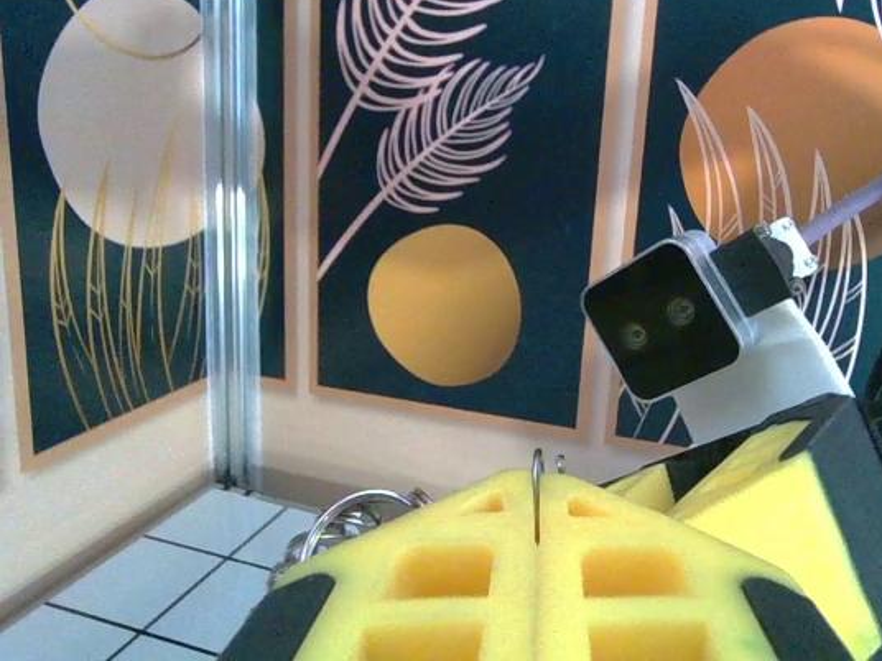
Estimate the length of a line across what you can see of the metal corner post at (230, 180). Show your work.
Real span: about 5.3 cm
Endpoints: (206, 181), (257, 180)
Span in pixels = sqrt((257 - 206)^2 + (181 - 180)^2) = 51 px
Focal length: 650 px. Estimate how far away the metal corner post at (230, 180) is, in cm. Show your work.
Depth = focal length * real span / span in pixels = 650 * 5.3 / 51 = 67.5 cm
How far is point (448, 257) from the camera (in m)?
0.699
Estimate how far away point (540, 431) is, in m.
0.707
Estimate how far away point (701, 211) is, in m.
0.626
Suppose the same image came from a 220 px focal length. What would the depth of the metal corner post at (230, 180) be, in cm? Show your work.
Depth = focal length * real span / span in pixels = 220 * 5.3 / 51 = 22.9 cm
